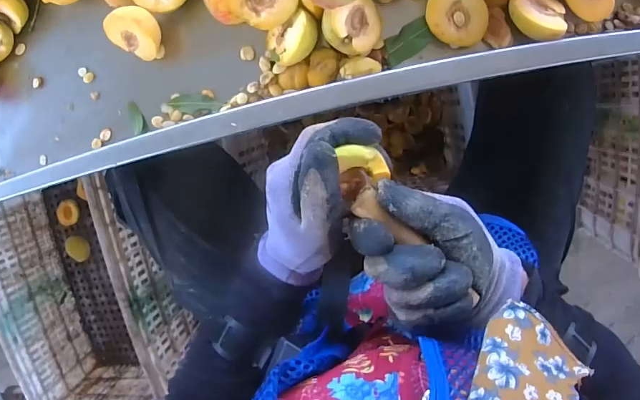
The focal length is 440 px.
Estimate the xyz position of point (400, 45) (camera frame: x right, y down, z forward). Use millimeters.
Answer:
(82, -147, 400)

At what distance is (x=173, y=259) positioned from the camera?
48.9 centimetres

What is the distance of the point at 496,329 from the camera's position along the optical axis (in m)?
0.245

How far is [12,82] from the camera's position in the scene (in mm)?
437

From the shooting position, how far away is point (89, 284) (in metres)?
0.929

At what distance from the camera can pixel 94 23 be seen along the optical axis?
1.357ft

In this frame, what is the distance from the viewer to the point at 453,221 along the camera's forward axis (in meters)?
0.284

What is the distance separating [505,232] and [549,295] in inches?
4.13

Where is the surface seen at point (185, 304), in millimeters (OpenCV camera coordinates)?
(-161, 129, 509)

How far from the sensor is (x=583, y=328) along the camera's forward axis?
11.78 inches

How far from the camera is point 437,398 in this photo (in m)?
0.223

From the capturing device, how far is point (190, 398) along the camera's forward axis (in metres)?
0.339

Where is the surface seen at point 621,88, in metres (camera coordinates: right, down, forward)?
(0.518, -0.182, 0.594)
